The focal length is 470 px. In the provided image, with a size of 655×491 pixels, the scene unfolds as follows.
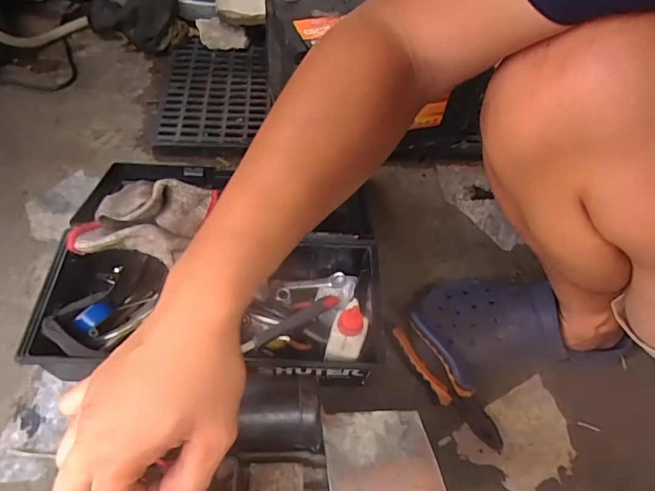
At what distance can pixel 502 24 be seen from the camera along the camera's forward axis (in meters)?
0.26

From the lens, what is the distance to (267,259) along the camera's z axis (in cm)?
29.1

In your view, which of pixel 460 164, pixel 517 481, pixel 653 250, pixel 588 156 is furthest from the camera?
pixel 460 164

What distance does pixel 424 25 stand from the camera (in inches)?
11.27

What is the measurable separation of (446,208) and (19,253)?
627mm

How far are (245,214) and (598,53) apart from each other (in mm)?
213

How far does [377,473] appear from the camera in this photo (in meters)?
0.37

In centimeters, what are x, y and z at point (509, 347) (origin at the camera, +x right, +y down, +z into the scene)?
(21.8, 12.1, 55.7)

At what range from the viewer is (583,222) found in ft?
1.05

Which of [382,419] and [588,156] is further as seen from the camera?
[382,419]

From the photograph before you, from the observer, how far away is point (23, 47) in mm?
861

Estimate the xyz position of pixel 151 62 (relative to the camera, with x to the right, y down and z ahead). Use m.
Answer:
(-0.338, -0.353, 0.898)

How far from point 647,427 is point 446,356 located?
26.7 cm

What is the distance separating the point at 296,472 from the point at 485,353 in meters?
0.30

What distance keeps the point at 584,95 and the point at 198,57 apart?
783 mm

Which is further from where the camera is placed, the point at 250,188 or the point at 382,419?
the point at 382,419

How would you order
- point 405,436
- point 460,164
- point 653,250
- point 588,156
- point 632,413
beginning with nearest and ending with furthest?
point 588,156 < point 653,250 < point 405,436 < point 632,413 < point 460,164

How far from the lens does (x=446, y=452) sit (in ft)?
1.75

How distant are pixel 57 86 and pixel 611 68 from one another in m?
0.92

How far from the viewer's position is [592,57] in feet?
0.81

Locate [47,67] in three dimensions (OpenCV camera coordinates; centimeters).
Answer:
(-52.2, -33.2, 87.0)

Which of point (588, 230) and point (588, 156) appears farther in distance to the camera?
point (588, 230)

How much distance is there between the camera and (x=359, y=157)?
314mm
